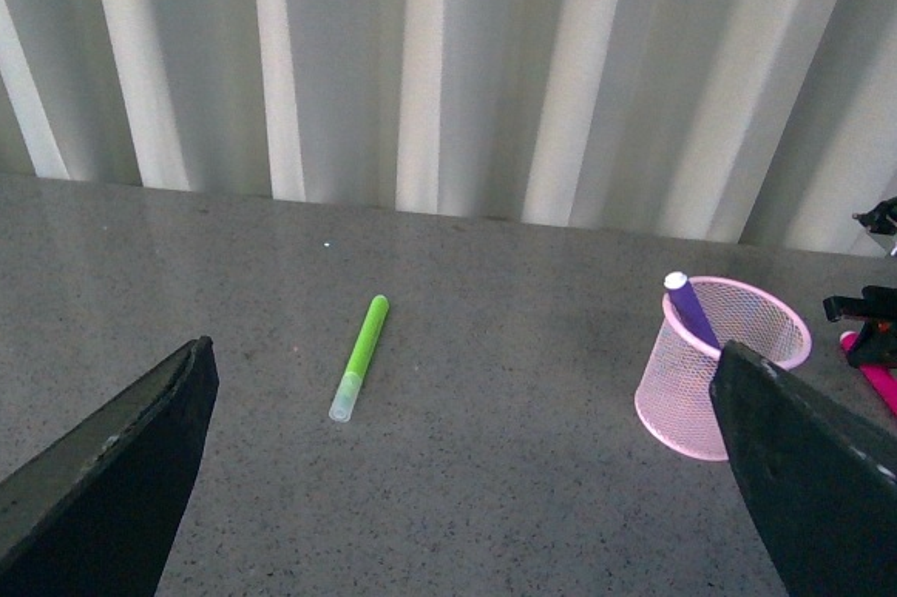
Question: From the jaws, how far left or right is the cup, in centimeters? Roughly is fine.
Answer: My estimate is 18 cm right.

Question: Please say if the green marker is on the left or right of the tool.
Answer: Easy: left.

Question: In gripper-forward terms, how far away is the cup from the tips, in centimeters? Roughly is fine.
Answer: 23 cm along the approach axis.

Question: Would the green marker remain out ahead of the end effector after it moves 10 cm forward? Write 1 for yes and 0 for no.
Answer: 1

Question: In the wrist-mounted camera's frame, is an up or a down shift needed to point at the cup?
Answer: Down.

